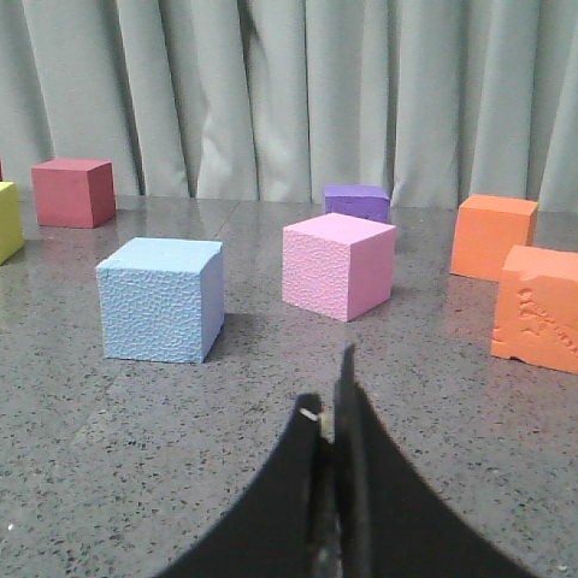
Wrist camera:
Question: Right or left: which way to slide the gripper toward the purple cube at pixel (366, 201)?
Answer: Right

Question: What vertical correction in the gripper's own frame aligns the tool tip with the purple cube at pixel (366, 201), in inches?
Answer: 2.2 in down

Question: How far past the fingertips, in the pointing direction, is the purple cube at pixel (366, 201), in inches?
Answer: ~17.2 in

